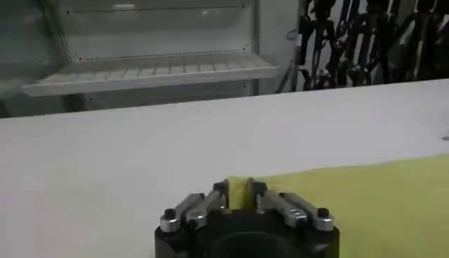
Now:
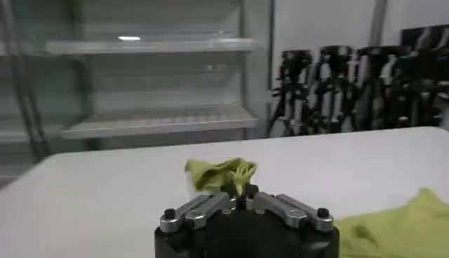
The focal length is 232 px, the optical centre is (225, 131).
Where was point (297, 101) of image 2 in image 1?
[325, 43]
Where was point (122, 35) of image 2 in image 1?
out of view
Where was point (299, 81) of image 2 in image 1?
[330, 17]
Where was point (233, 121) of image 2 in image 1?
[247, 70]
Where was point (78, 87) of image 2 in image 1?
[40, 27]
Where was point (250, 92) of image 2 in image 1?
[266, 33]
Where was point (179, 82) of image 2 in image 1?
[174, 21]
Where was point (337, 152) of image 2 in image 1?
[434, 111]
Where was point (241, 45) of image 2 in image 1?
out of view
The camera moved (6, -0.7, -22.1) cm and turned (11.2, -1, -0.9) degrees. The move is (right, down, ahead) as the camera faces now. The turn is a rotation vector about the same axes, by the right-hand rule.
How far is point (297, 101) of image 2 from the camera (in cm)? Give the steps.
Same point in image 1: (325, 43)
Lens distortion: small
With the camera's turn undone = (325, 43) rotated by (-11.2, 1, 0.9) degrees = (326, 93)
Parallax in x = 326 - 297 = 29 px
Pixels from centre = 326 - 225 = 101 px
Depth = (focal length · move right - pixels from centre · move ahead) / parallax = (232 · 6 - 101 · (-22.1)) / 29 = (1392 - (-2232.1)) / 29 = 3624.1 / 29 = 125.0 cm
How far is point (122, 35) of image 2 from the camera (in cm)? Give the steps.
Same point in image 1: out of view, so can't triangulate
Estimated depth ≈ 130.8 cm
